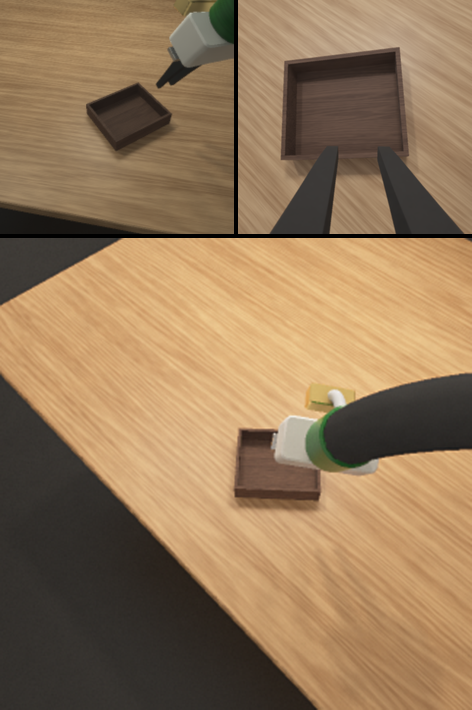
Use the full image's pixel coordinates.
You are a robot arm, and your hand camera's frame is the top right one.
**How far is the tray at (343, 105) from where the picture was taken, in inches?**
11.0in.

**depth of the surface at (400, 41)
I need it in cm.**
The surface at (400, 41) sits about 28.7cm away.

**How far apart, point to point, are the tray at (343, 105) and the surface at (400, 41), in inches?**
Close to 4.6in.

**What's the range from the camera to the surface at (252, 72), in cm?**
The surface at (252, 72) sits about 31.5cm away.

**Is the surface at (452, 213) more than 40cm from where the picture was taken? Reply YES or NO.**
NO

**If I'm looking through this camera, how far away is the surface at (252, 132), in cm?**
Close to 29.5cm.

